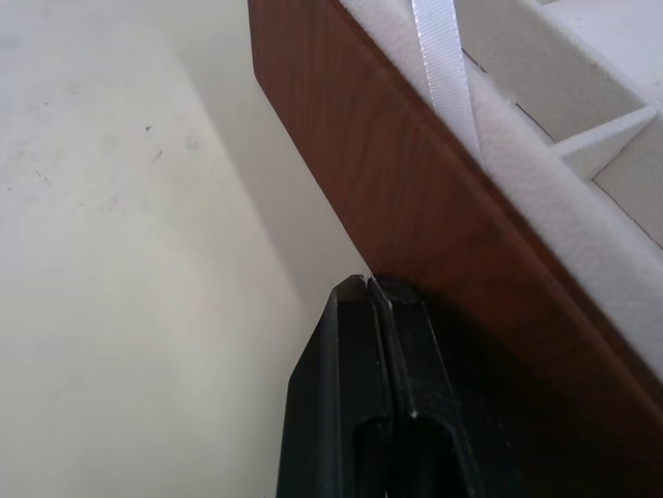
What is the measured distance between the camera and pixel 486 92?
6.0 cm

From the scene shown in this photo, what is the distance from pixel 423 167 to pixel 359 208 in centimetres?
2.8

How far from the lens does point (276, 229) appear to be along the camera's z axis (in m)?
0.109

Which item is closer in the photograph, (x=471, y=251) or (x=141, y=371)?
(x=471, y=251)

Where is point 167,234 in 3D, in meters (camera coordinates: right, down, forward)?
(-0.044, -0.003, 0.107)

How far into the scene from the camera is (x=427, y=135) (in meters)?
0.064

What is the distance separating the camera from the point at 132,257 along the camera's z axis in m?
0.104

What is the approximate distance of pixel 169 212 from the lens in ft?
0.364

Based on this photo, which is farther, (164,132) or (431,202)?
(164,132)

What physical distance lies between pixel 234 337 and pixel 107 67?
0.108 metres

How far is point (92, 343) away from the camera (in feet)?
0.302

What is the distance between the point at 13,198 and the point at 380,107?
0.103 meters

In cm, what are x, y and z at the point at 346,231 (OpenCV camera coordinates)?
(0.4, -0.4, 10.8)

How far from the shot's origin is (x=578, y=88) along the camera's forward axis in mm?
108

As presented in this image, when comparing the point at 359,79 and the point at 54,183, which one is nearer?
the point at 359,79

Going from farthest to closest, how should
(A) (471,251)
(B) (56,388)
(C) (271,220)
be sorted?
(C) (271,220)
(B) (56,388)
(A) (471,251)

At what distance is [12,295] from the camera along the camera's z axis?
9.6cm

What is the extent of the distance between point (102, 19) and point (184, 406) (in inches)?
5.74

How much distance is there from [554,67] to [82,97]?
14.3 centimetres

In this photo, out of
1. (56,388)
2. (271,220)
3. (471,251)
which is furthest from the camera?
(271,220)

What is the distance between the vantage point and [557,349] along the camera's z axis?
0.058 m

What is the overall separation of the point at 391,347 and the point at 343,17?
60 millimetres

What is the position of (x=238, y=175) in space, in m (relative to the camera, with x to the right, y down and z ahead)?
(-0.027, -0.021, 0.118)
